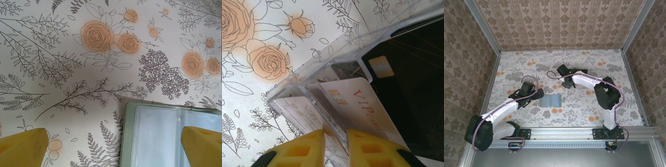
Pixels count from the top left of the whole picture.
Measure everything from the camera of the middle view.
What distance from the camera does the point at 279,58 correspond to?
0.362 feet

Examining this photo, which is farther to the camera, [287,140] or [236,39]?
[287,140]

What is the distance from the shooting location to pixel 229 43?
0.321ft

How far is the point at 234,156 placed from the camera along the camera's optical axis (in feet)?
0.375

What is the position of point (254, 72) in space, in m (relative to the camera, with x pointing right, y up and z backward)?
(-0.063, 0.009, -0.107)

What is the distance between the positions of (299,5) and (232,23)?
0.164 ft

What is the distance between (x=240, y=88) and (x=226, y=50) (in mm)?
30

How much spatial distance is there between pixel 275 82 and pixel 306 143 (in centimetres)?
6.3

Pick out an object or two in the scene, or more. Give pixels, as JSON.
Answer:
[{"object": "clear tray", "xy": [291, 87]}]

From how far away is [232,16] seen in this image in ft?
0.313

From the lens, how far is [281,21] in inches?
4.15

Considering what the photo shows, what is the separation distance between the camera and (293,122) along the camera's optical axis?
0.117 m

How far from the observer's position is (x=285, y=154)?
61 mm

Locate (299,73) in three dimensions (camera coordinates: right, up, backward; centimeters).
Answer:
(-3.0, 0.9, -11.6)

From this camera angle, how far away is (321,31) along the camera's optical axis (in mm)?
117

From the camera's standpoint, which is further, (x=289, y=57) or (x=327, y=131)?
(x=289, y=57)

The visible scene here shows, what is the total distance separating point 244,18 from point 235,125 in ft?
0.275

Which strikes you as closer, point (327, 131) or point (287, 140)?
point (327, 131)
